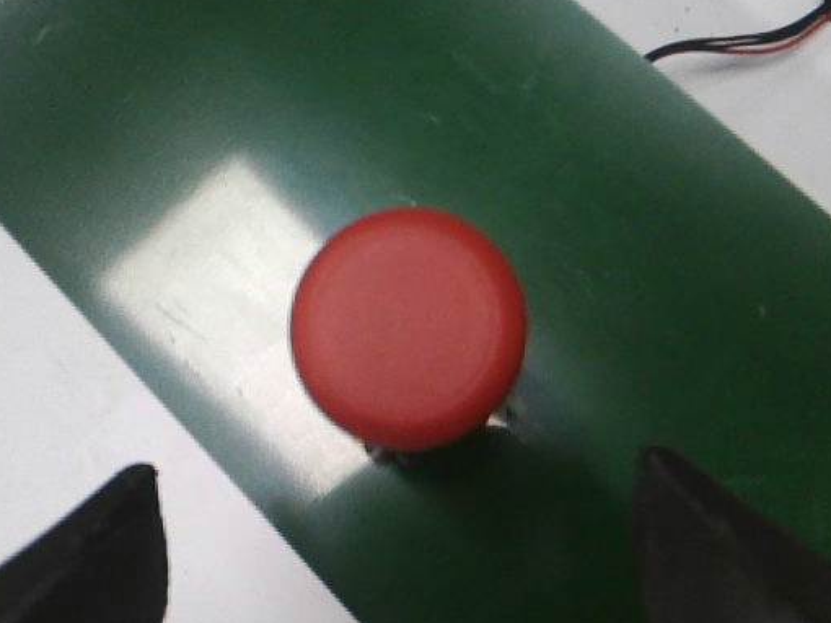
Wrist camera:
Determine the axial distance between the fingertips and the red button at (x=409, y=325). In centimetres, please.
roughly 1.0 centimetres
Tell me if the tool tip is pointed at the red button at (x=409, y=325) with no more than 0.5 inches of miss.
no
